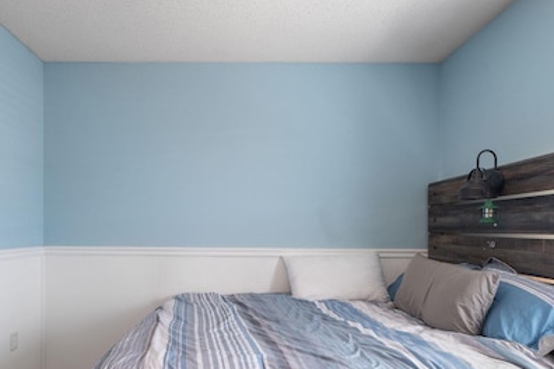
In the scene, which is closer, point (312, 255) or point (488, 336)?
point (488, 336)

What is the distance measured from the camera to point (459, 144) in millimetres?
2743

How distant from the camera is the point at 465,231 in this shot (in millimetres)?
2441

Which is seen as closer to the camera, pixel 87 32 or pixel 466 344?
pixel 466 344

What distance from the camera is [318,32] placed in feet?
8.21

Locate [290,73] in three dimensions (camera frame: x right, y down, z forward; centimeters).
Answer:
(8, -84, 290)

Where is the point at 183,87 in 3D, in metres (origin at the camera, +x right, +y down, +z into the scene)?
(-0.73, -0.74, 2.80)

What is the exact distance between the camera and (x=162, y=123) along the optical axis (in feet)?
9.02

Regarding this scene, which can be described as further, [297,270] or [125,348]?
[297,270]

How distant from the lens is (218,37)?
2487 mm

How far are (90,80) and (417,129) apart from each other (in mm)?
2551

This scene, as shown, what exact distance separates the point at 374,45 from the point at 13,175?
2.63 meters

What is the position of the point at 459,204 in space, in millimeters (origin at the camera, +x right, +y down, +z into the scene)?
(1164, 150, 2507)

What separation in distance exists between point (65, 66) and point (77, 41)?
39cm

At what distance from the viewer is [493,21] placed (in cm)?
249

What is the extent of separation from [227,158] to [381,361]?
1850 millimetres

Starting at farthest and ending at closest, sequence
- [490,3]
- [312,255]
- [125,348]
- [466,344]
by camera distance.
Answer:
1. [312,255]
2. [490,3]
3. [466,344]
4. [125,348]

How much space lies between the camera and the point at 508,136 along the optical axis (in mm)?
2289

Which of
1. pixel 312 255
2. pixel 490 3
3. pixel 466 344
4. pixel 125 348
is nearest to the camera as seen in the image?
pixel 125 348

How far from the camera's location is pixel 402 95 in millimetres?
3004

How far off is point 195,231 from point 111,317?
921mm

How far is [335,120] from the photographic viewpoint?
2.92m

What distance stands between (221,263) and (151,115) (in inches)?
49.8
